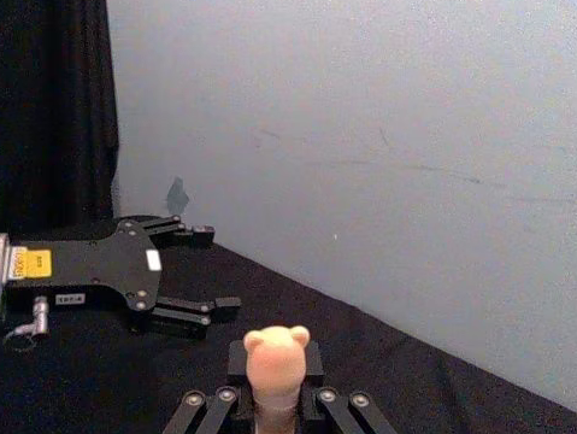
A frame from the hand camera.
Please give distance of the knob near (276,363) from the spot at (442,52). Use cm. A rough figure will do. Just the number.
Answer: 40
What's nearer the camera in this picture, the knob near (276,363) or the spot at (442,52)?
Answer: knob near (276,363)
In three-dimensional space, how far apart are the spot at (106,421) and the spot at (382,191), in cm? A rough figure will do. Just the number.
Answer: 34
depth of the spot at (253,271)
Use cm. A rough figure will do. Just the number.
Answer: 65
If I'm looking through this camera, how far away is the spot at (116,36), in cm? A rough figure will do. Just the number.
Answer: 84
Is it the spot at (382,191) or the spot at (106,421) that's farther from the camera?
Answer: spot at (382,191)
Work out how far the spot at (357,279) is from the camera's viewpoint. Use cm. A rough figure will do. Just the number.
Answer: 57
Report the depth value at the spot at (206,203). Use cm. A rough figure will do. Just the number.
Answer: 74
